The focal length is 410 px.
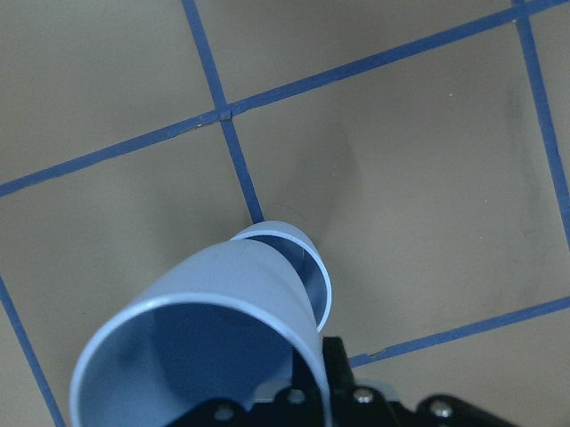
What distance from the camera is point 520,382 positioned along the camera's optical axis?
359 millimetres

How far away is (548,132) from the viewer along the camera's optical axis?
326 millimetres

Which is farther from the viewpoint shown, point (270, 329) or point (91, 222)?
point (91, 222)

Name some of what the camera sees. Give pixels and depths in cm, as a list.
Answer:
- held cup (204,337): 20.4 cm

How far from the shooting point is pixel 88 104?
34.0cm

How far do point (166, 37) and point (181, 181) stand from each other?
114 millimetres

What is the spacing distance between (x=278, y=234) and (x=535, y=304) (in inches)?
9.20

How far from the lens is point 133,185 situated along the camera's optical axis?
34.9 cm

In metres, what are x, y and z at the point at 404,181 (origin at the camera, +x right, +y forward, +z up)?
(0.096, 0.337, 0.026)

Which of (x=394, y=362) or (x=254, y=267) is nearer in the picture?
(x=254, y=267)

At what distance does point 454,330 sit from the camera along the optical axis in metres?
0.355

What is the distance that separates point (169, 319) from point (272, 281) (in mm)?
68

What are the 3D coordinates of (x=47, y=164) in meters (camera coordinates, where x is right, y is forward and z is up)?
(-0.202, 0.349, 0.042)

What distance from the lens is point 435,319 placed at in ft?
1.161

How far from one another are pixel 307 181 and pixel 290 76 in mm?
85

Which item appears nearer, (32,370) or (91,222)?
(91,222)

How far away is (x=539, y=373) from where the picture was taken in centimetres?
35.7

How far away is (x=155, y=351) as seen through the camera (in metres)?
0.175
